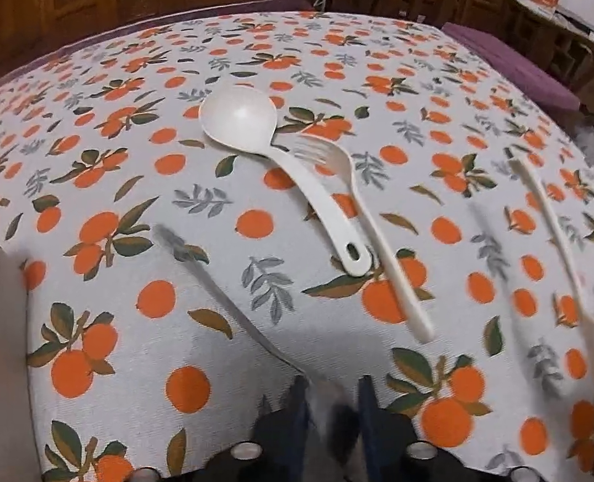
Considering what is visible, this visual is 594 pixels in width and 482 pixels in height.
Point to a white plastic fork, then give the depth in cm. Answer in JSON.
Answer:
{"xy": [367, 224], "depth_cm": 19.3}

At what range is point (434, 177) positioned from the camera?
0.753 ft

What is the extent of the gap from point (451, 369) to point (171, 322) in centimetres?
13.8

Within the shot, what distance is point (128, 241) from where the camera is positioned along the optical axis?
180 mm

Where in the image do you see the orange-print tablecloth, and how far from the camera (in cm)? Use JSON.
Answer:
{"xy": [444, 92], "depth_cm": 32.9}

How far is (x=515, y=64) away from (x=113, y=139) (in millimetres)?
1052

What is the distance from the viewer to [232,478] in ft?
0.193

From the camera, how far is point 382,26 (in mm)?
478

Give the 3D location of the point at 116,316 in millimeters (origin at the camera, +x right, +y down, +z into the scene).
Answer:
(-92, 34, 152)

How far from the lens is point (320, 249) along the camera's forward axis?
0.182m

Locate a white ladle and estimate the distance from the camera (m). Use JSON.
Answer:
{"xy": [283, 160], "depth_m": 0.210}

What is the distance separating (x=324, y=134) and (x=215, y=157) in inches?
3.22

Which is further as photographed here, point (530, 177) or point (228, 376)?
point (530, 177)

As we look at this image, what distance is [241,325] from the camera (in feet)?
0.503

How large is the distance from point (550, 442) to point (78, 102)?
0.482 meters

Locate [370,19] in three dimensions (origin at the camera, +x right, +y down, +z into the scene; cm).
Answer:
(11.2, -40.1, 49.9)

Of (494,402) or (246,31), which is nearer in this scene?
(494,402)

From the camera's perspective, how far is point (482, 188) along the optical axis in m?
0.229

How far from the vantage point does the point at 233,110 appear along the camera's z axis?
232 mm

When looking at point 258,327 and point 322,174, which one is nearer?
point 258,327

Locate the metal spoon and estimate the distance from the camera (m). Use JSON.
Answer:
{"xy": [246, 320], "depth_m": 0.155}
